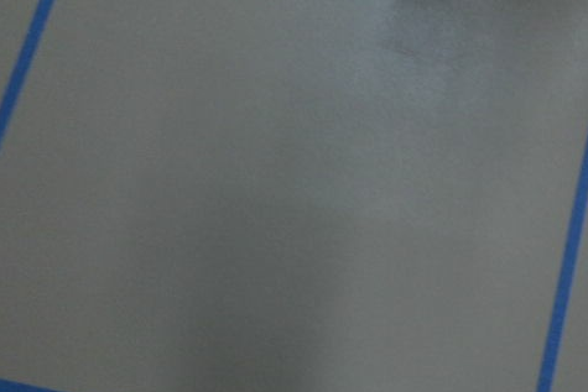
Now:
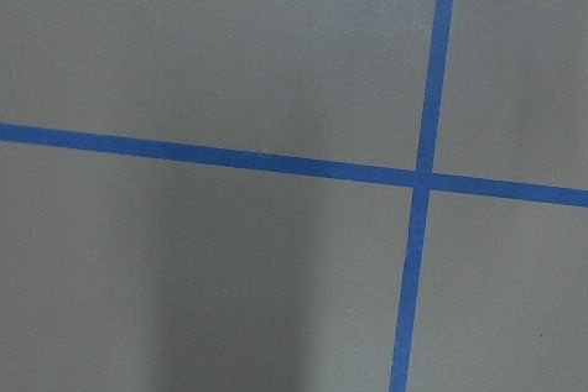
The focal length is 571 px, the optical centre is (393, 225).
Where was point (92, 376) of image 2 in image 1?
out of view
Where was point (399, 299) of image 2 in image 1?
out of view
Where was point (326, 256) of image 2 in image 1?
out of view
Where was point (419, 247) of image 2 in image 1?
out of view
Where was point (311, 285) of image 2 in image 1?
out of view
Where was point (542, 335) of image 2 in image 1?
out of view
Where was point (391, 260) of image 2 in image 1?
out of view
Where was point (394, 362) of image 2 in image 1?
out of view
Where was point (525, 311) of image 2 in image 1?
out of view
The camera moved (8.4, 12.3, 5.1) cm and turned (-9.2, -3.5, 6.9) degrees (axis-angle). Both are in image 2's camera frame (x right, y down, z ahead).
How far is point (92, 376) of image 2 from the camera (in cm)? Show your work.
Match in image 1: out of view, so can't triangulate
Depth by eye ~ 33.7 cm
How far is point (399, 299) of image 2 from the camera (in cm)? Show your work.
Match in image 1: out of view, so can't triangulate
Depth by eye ~ 34.0 cm
